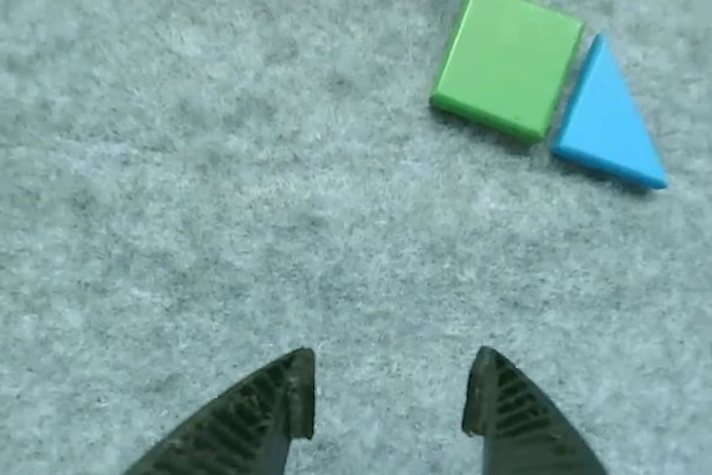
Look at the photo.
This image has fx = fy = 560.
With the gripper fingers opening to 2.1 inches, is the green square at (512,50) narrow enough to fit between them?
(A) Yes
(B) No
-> A
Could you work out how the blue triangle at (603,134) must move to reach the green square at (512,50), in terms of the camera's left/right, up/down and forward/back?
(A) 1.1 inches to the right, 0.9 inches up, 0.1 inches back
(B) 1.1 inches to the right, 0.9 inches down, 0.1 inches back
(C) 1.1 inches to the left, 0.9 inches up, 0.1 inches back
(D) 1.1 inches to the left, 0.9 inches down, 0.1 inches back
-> C
